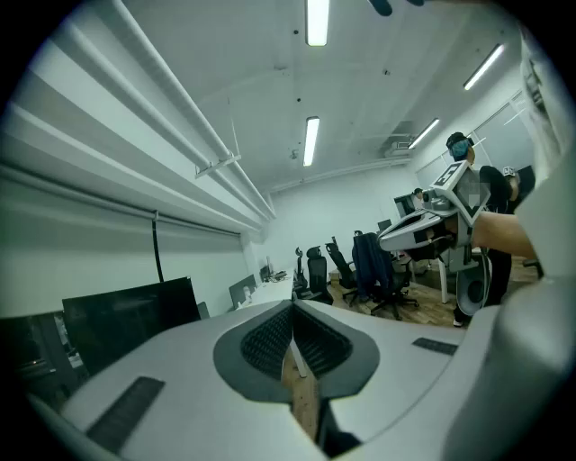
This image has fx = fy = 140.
distance camera to the spot at (352, 137) = 9.1 feet.
farther from viewpoint the spot at (227, 284) vs the spot at (273, 254) = The spot at (273, 254).
proximity winner the spot at (369, 305) vs the spot at (383, 241) = The spot at (383, 241).
the spot at (234, 240) to the spot at (273, 254) dist = 4.2 feet.
the spot at (352, 137) distance from the spot at (369, 305) = 11.9 feet.
the spot at (280, 134) z-depth = 7.6 feet.
d(the spot at (227, 284), the spot at (383, 241)) = 6.4 feet.
camera-to-spot at (234, 240) distance = 7.9 feet.
